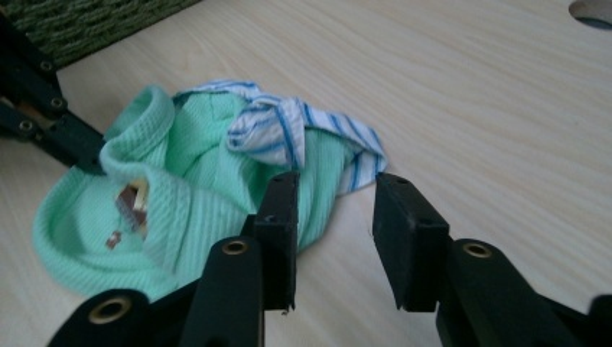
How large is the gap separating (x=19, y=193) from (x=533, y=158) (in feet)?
1.086

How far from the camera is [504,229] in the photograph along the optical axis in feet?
0.538

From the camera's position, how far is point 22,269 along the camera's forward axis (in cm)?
18.0

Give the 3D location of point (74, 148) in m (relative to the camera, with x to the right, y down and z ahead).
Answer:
(-0.137, -0.015, 0.185)

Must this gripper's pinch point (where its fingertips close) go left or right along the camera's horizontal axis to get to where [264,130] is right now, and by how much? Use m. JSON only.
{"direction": "left", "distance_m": 0.030}

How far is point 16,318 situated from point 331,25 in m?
0.295

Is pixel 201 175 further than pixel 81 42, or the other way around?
pixel 81 42

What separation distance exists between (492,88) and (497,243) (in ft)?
0.381

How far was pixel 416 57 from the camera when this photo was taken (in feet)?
0.801

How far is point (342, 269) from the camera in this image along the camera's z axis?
6.35 inches

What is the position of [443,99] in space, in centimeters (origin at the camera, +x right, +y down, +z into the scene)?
(9.6, -5.2, 21.7)

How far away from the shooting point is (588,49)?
0.230 metres

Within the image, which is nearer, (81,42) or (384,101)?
(384,101)

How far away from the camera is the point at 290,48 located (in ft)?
0.871

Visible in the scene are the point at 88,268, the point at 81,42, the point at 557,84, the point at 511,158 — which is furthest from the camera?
the point at 81,42

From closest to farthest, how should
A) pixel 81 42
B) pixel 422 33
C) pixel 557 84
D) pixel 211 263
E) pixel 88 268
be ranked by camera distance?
pixel 211 263, pixel 88 268, pixel 557 84, pixel 422 33, pixel 81 42

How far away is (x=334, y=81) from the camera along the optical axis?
238 millimetres

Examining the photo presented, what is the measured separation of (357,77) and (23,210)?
0.246 metres

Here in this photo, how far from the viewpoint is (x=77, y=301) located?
6.57 inches

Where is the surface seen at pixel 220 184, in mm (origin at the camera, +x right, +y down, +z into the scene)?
(-46, 6, 168)

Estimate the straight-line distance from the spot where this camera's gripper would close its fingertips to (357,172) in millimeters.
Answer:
80

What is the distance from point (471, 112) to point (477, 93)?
0.064ft

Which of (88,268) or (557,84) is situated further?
(557,84)

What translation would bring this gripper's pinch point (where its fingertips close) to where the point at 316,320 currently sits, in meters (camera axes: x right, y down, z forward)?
(-0.003, 0.064, 0.037)

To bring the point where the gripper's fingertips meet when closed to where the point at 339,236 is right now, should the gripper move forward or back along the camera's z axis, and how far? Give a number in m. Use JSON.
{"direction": "forward", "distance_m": 0.059}

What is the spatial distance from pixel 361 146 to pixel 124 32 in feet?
0.866

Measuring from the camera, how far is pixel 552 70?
0.222 metres
